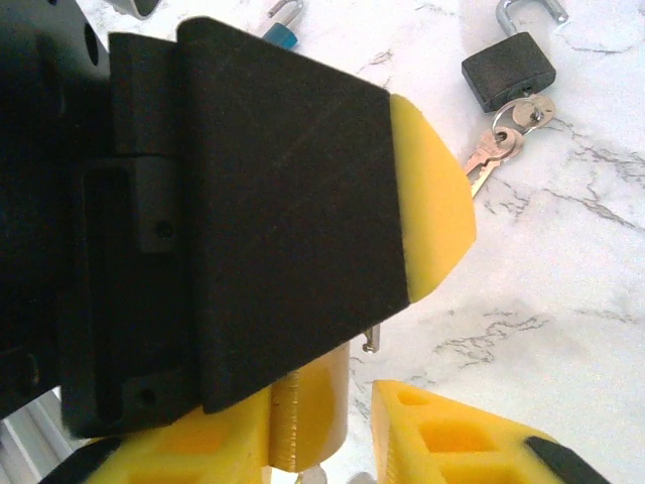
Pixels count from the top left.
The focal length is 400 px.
Checking: how far is the brass padlock near x=307, y=417 from my camera right now? Use a full sentence.
In this image, the depth of the brass padlock near x=307, y=417 is roughly 8.0 cm.
Compute the norm of the vector from the black padlock near x=509, y=69 to the brass padlock near x=307, y=417. Use a full sentence.
As the crow flies, the black padlock near x=509, y=69 to the brass padlock near x=307, y=417 is 17.3 cm.
Which has the lower depth value, the black padlock near x=509, y=69 or the small blue padlock near x=283, y=30? Use a full sentence.
Of the black padlock near x=509, y=69 and the small blue padlock near x=283, y=30, the one in front from the camera's view is the black padlock.
Depth estimate for the spot at x=166, y=217, please. Use a full sentence.
The range from the camera to the spot at x=166, y=217 is 6.1 cm.
Measure the straight-line distance from the spot at x=423, y=140 to the spot at x=583, y=182. Use a full sentence.
From the spot at x=423, y=140 to the spot at x=583, y=182 it is 13.0 cm.
Please compare the spot at x=583, y=182 and the spot at x=423, y=140 and say which is nearer to the camera. Use a full sentence.
Of the spot at x=423, y=140 and the spot at x=583, y=182, the one nearer the lens is the spot at x=423, y=140.
Find the distance between the spot at x=290, y=394 and the camera. Use a full sentence.
Seen from the camera, the spot at x=290, y=394 lies at a depth of 7.9 cm.
For my depth test, please say which of the spot at x=194, y=313 and the spot at x=536, y=414 is the farther object. Use a full sentence.
Between the spot at x=194, y=313 and the spot at x=536, y=414, the greater distance from the camera belongs to the spot at x=536, y=414.
